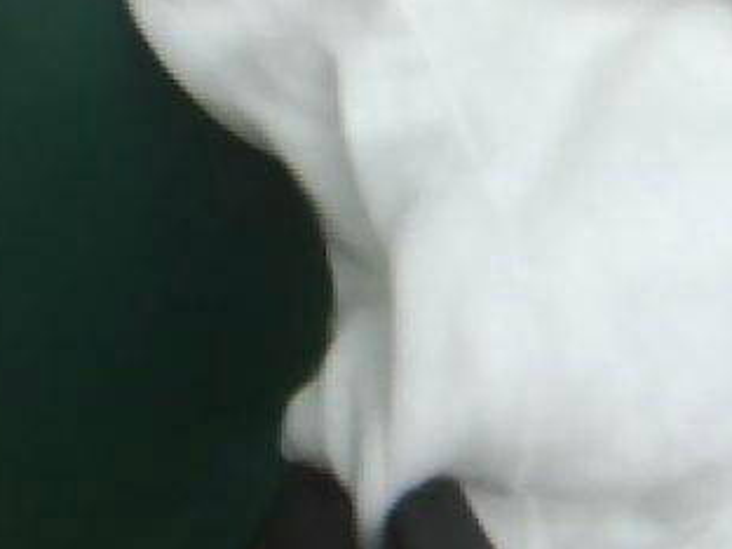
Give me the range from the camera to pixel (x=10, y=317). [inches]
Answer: 7.1 in
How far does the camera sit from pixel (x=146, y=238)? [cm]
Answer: 18.0 cm
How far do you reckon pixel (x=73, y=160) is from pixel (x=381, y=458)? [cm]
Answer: 8.7 cm
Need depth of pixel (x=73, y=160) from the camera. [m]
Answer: 0.176 m
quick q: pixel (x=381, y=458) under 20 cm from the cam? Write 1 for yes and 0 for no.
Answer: 1
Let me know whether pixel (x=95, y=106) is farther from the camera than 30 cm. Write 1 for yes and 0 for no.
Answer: 0
